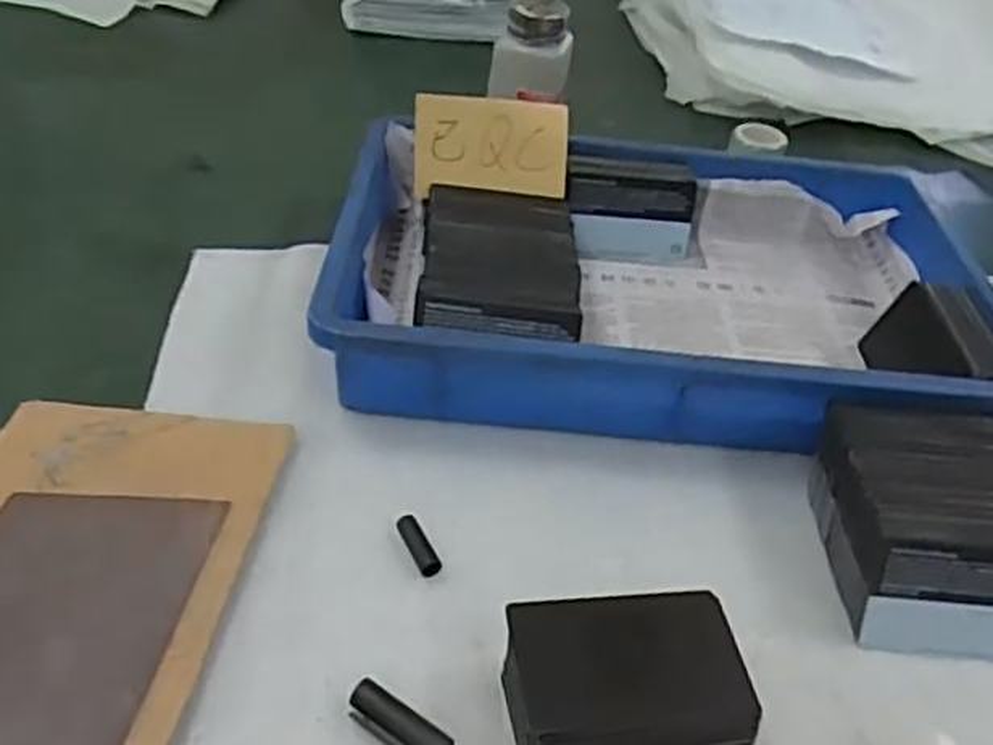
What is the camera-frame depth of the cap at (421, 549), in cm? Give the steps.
Edge pixels: (402, 515), (435, 575)
Physical size across the view: about 3.1 cm
Size in pixels = sqrt((435 - 402)^2 + (575 - 515)^2) = 68 px
Focal length: about 940 px
Depth = focal length * physical size / size in pixels = 940 * 3.1 / 68 = 42.9 cm
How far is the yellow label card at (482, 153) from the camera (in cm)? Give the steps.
Edge pixels: (414, 146), (568, 146)
Physical size across the view: about 9.4 cm
Size in pixels = 568 - 414 = 154 px
Depth = focal length * physical size / size in pixels = 940 * 9.4 / 154 = 57.4 cm
